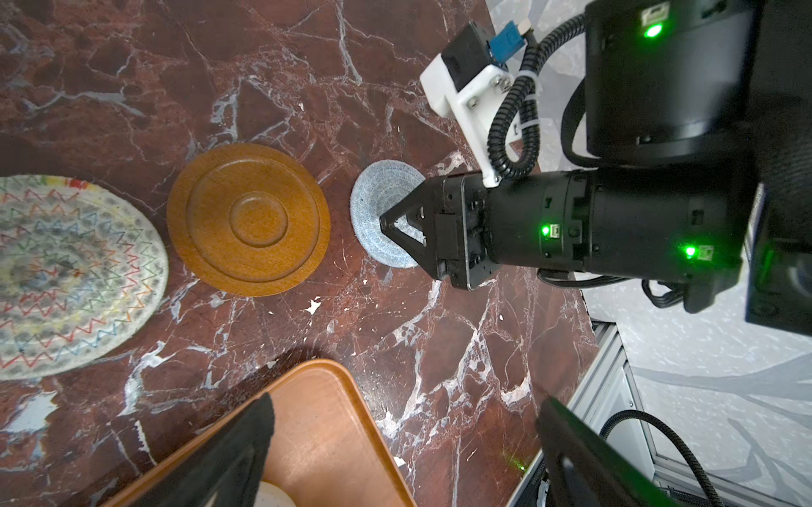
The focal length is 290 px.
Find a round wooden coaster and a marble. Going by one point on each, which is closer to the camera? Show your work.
Round wooden coaster: at (246, 206), depth ≈ 21.7 cm
Marble: at (136, 83), depth ≈ 19.3 cm
Compare the depths: 19.3 < 21.7
Closer to the camera: marble
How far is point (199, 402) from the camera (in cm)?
19.4
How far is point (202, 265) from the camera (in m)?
0.194
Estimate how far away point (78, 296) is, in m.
0.164
